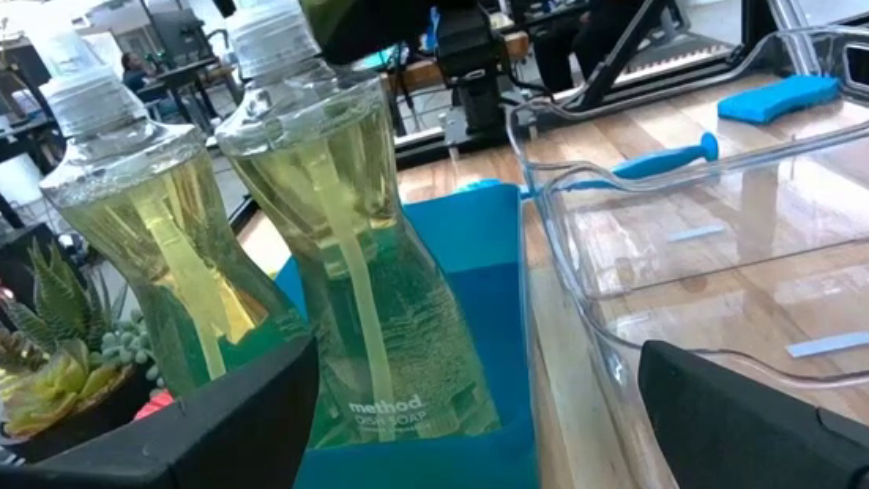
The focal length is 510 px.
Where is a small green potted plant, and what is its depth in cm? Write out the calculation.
Pixel: (73, 358)
Edges: (19, 454), (106, 293)
Size in pixels = √((106 - 19)² + (454 - 293)²) = 183 px
Physical size ≈ 12.0 cm
Depth = focal length × physical size / size in pixels = 510 × 12.0 / 183 = 33.4 cm
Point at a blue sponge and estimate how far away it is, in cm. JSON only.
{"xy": [798, 92], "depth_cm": 53.7}
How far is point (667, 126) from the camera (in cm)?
60.6
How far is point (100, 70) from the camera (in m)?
0.194
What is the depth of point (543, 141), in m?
0.692
